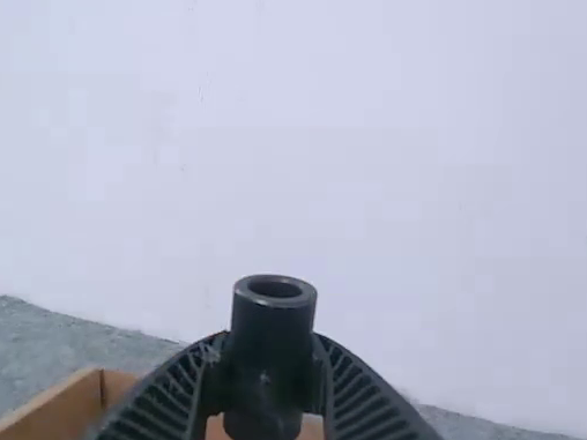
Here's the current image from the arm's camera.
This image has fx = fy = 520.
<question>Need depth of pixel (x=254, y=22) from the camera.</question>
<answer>Seen from the camera, pixel (x=254, y=22) lies at a depth of 38.8 cm.</answer>
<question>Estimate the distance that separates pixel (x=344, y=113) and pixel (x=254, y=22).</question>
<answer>The 3D distance between pixel (x=344, y=113) and pixel (x=254, y=22) comes to 9.4 cm.</answer>
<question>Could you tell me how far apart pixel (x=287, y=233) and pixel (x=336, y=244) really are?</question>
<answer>As the crow flies, pixel (x=287, y=233) to pixel (x=336, y=244) is 4.0 cm.</answer>
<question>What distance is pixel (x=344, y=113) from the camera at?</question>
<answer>Pixel (x=344, y=113) lies at roughly 38.3 cm from the camera.</answer>
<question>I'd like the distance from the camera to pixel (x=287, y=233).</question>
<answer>Pixel (x=287, y=233) has a depth from the camera of 40.7 cm.</answer>
